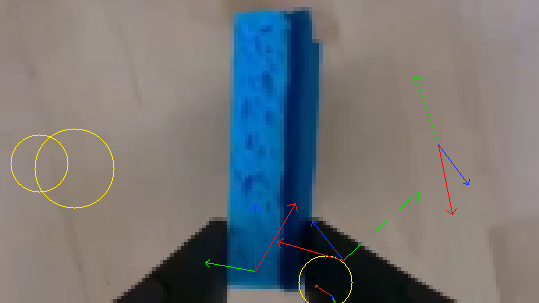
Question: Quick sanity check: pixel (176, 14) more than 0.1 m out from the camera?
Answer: Yes

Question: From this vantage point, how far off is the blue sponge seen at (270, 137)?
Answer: Approx. 0.099 m

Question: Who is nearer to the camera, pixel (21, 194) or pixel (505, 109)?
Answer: Pixel (21, 194)

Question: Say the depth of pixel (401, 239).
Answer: Approx. 0.206 m

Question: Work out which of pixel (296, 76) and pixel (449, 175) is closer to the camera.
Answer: Pixel (296, 76)

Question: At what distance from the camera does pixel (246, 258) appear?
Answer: Approx. 0.098 m

